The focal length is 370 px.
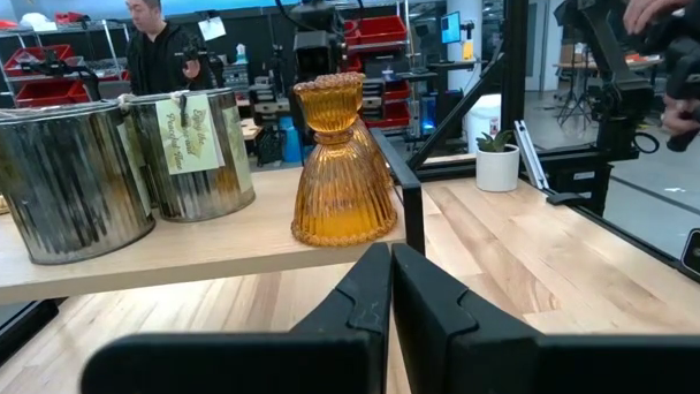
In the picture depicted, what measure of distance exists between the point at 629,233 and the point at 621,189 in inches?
102.64

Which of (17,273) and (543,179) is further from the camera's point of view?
(543,179)

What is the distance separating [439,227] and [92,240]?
449mm

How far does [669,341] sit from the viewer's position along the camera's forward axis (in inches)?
1.36

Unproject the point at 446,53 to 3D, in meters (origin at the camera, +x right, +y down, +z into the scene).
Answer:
(0.902, -1.343, 3.470)

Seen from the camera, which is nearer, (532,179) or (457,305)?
(457,305)

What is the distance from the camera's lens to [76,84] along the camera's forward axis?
2808 millimetres

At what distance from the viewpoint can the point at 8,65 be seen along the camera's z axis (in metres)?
2.94

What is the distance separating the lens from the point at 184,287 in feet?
1.62

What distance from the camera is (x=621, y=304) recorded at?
35.8cm

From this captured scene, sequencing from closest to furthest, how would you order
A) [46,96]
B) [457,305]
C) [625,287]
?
[457,305] < [625,287] < [46,96]

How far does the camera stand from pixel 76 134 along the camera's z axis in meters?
0.22

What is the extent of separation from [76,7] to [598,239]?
3.98 m

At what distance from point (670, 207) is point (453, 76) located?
1955mm

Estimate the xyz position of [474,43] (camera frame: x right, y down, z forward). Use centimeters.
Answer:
(115.5, -141.9, 341.0)

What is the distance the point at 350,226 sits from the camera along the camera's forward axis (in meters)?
0.22

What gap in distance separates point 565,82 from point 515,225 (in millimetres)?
3797

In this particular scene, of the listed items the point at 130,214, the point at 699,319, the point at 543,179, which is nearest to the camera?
the point at 130,214

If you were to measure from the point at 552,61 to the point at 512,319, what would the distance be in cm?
425.8

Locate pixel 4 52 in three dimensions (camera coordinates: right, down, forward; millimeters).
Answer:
(-2816, -1177, 3067)

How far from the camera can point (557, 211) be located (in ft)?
1.90

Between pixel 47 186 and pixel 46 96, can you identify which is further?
pixel 46 96

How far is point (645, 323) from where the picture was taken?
33.2 centimetres
